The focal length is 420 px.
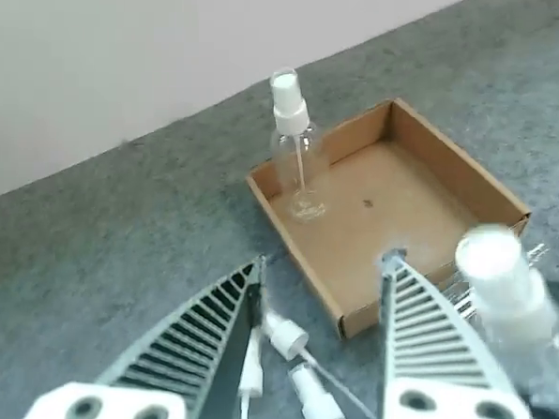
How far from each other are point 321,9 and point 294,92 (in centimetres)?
25.1

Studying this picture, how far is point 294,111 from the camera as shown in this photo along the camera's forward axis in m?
0.29

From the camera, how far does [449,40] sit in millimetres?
514

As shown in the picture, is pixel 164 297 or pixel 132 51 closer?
pixel 164 297

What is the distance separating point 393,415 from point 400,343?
0.072 feet

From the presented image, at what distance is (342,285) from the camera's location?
0.34 metres

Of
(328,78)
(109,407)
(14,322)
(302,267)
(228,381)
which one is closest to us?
(109,407)

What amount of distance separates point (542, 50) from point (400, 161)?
228 millimetres

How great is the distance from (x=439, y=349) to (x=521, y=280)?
0.07 metres

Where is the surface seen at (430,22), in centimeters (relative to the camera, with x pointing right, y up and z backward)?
(19.3, 24.0, -54.7)

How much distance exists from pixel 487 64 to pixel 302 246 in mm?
305

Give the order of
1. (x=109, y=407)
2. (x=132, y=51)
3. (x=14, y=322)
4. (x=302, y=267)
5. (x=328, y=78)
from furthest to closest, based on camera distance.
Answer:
(x=328, y=78) > (x=132, y=51) > (x=14, y=322) > (x=302, y=267) > (x=109, y=407)

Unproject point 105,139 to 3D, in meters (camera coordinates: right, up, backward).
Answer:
(-0.201, 0.081, -0.486)

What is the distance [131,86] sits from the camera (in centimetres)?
45.6

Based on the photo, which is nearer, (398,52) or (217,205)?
(217,205)

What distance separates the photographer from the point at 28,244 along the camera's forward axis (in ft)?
1.40

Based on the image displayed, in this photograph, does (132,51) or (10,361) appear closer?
(10,361)

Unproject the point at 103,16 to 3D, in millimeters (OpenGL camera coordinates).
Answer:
(-168, 184, -401)

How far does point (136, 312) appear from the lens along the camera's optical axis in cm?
35.6

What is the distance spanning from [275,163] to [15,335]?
0.27m

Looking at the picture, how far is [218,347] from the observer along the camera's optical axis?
0.10 m

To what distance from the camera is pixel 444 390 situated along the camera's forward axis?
77 mm

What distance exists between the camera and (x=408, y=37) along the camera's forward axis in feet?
1.75
